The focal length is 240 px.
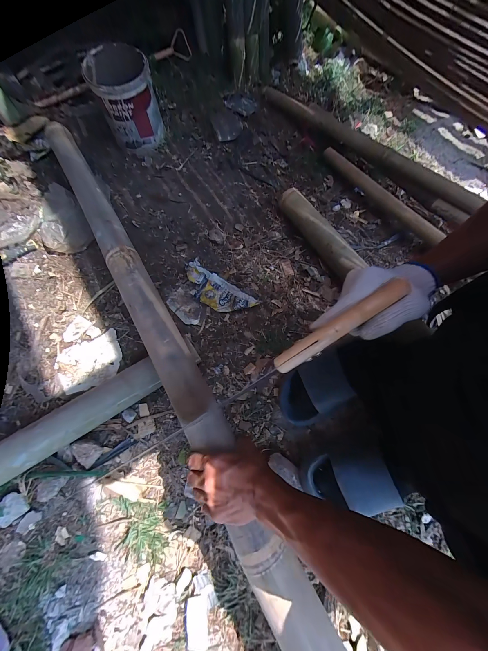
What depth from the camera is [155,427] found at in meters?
0.503

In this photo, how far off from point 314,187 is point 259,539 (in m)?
0.928

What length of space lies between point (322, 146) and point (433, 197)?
1.351 feet

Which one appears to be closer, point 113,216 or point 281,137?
point 113,216

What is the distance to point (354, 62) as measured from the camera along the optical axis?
101.9 centimetres

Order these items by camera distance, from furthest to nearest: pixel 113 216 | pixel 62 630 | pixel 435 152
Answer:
1. pixel 435 152
2. pixel 113 216
3. pixel 62 630

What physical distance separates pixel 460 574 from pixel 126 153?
1185mm

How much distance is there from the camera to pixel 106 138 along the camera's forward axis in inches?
32.89

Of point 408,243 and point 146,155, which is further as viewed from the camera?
point 146,155

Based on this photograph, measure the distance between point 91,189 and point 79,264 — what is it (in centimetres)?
19.7

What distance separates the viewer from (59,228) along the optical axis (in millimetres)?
652

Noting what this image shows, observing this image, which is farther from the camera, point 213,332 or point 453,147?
point 453,147

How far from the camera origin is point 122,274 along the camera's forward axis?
19.73 inches

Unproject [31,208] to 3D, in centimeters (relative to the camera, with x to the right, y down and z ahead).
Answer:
(-63.9, -35.2, 71.1)

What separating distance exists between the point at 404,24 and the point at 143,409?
129.0cm

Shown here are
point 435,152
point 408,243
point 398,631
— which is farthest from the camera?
point 435,152

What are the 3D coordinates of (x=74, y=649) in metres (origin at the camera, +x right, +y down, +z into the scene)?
(-0.270, 0.517, 0.377)

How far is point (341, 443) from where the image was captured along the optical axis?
1.623ft

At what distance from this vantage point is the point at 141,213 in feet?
2.421

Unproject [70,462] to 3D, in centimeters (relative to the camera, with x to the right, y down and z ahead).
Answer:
(-35.1, 27.8, 47.8)

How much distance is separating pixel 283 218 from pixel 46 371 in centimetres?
75.1

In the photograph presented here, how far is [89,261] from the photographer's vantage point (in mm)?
659

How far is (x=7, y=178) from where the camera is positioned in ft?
2.472
